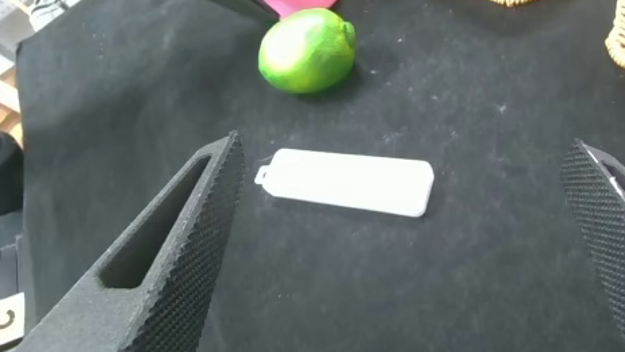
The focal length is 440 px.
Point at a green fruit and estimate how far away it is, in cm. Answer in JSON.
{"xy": [309, 42], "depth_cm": 33.3}
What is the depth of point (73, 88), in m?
0.534
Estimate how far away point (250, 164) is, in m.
0.366
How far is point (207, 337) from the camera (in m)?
0.296
